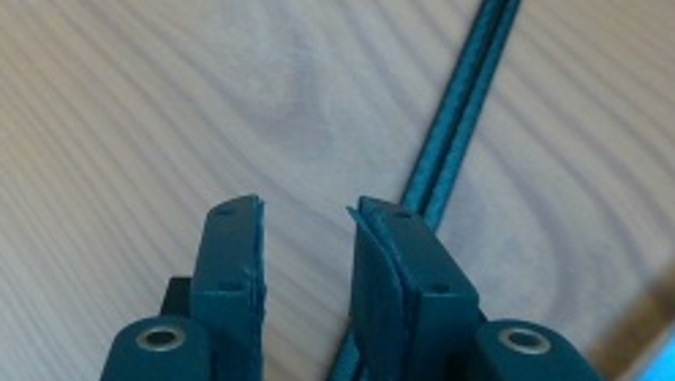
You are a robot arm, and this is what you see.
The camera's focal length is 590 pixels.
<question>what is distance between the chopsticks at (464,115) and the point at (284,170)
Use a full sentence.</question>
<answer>A straight line from the chopsticks at (464,115) to the point at (284,170) would be 5.2 centimeters long.</answer>
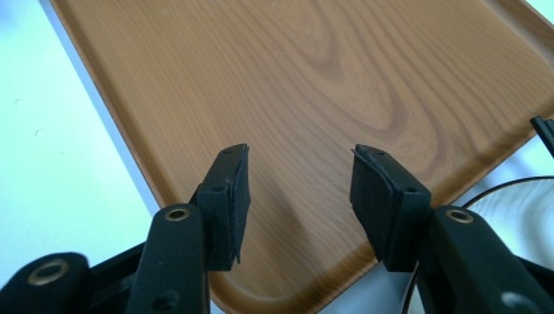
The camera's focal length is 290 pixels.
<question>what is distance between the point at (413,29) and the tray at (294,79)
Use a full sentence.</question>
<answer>A straight line from the point at (413,29) to the tray at (294,79) would be 9.3 centimeters long.</answer>
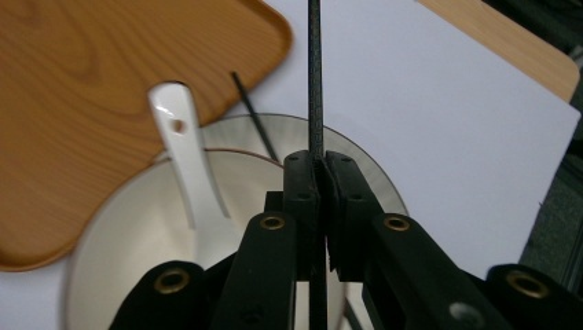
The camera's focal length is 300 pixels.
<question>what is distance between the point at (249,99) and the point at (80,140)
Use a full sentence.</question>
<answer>A straight line from the point at (249,99) to the point at (80,140) would be 12.3 centimeters long.</answer>
